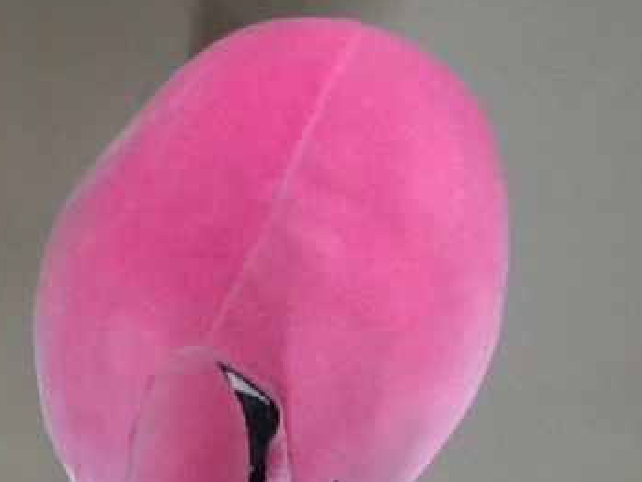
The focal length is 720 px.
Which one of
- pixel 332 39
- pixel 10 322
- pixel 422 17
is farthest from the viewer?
pixel 10 322

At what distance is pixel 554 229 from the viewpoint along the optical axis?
0.509 m

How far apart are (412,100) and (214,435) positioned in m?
0.176

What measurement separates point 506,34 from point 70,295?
324 millimetres

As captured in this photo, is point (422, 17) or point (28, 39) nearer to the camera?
point (422, 17)

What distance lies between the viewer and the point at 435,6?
44.7 cm

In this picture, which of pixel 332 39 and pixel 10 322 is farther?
pixel 10 322

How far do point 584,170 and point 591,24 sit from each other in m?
0.092

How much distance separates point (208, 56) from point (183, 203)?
3.70 inches

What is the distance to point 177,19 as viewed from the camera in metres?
0.466

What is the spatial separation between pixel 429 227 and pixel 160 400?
11.8 cm

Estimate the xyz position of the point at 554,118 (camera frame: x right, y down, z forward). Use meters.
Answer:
(0.146, -0.076, 0.472)

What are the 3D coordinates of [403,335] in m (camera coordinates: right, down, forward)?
(0.026, 0.030, 0.229)

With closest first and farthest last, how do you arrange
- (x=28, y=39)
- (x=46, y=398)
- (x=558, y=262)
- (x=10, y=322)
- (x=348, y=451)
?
(x=348, y=451) → (x=46, y=398) → (x=28, y=39) → (x=558, y=262) → (x=10, y=322)

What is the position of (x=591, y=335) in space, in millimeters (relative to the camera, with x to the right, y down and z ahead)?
(199, 71, 546)

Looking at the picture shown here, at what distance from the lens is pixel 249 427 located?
190 mm

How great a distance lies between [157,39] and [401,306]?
0.316 metres

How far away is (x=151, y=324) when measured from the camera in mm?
213

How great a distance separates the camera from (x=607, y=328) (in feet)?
1.776

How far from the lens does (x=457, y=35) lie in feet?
1.491

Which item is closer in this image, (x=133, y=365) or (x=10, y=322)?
(x=133, y=365)

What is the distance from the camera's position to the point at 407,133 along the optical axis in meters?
0.279

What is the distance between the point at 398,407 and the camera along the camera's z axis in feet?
0.735
